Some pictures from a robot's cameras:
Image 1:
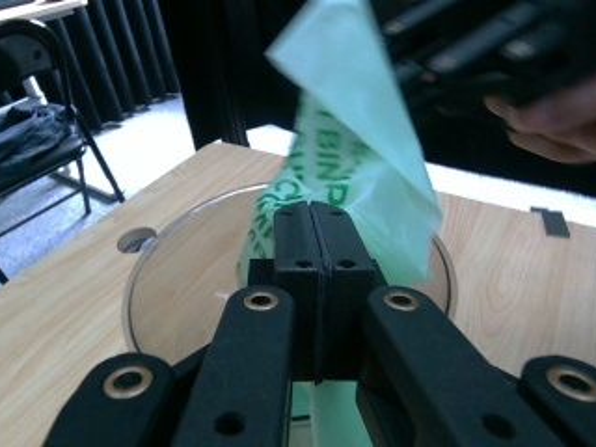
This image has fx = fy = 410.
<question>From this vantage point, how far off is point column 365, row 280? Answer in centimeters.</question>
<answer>8.2</answer>
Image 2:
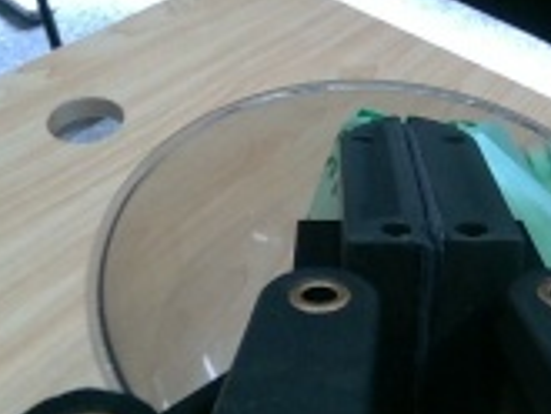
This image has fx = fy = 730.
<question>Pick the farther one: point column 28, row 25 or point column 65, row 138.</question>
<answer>point column 28, row 25</answer>
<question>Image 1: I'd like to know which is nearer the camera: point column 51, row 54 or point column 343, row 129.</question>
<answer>point column 343, row 129</answer>
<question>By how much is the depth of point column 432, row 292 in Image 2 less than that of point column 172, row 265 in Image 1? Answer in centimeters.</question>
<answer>15.8</answer>
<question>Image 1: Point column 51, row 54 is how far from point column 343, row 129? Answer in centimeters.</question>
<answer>115.0</answer>
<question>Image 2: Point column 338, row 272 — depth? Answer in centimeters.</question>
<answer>7.8</answer>
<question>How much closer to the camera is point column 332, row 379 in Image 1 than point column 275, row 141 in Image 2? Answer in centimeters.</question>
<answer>17.7</answer>
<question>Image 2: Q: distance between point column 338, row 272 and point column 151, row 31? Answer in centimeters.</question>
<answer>52.7</answer>
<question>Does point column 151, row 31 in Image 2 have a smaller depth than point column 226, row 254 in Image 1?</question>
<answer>no</answer>
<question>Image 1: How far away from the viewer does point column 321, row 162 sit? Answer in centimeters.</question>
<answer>14.2</answer>
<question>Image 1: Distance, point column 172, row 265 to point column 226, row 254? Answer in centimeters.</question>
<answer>4.3</answer>
